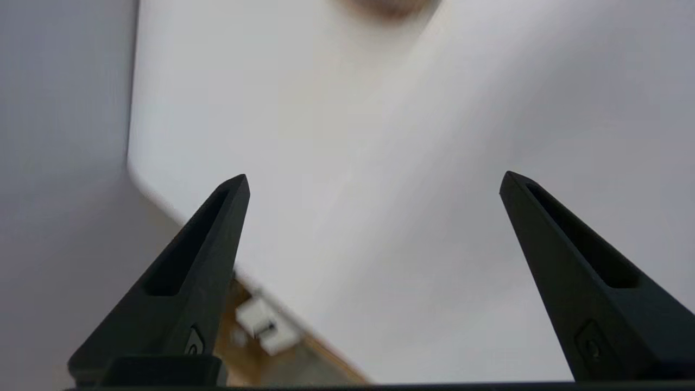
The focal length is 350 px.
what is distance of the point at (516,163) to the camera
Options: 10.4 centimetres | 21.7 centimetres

21.7 centimetres

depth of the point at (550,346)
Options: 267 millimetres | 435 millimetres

267 millimetres

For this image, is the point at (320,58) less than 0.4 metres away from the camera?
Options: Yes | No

Yes

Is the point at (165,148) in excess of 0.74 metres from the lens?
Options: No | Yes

No

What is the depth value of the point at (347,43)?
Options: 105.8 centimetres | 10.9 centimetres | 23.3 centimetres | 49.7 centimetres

23.3 centimetres

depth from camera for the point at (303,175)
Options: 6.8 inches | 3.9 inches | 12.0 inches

12.0 inches

